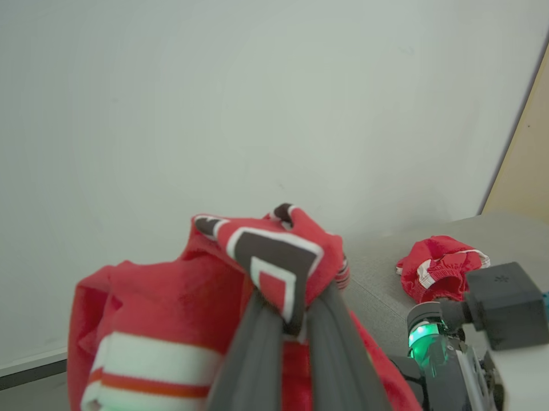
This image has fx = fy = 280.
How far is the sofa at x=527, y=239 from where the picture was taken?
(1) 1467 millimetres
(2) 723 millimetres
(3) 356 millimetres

2

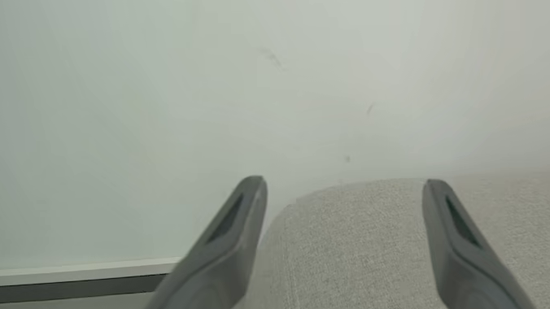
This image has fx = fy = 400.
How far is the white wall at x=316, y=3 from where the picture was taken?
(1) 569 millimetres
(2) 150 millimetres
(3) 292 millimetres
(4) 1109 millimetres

1

